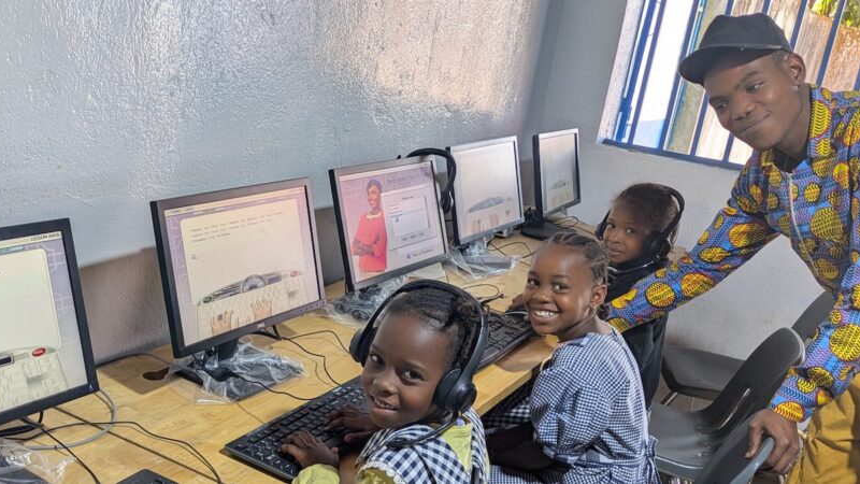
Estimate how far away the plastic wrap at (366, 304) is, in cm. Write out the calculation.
Edges: (328, 317), (410, 278)
True size across the view ≈ 25.3 cm
Size in the image = sqrt((410 - 328)^2 + (317 - 278)^2) = 91 px
Focal length ≈ 720 px
Depth = focal length * true size / size in the image = 720 * 25.3 / 91 = 200.2 cm
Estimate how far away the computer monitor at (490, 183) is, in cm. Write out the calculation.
Edges: (483, 140), (483, 240)
True size across the view ≈ 36.0 cm
Size in the image = 240 - 140 = 100 px
Depth = focal length * true size / size in the image = 720 * 36.0 / 100 = 259.2 cm
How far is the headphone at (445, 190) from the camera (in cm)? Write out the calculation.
Edges: (409, 152), (453, 208)
True size across the view ≈ 23.3 cm
Size in the image = sqrt((453 - 409)^2 + (208 - 152)^2) = 71 px
Depth = focal length * true size / size in the image = 720 * 23.3 / 71 = 236.3 cm
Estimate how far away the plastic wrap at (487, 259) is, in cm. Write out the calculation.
Edges: (448, 259), (518, 259)
True size across the view ≈ 24.7 cm
Size in the image = 518 - 448 = 70 px
Depth = focal length * true size / size in the image = 720 * 24.7 / 70 = 254.1 cm
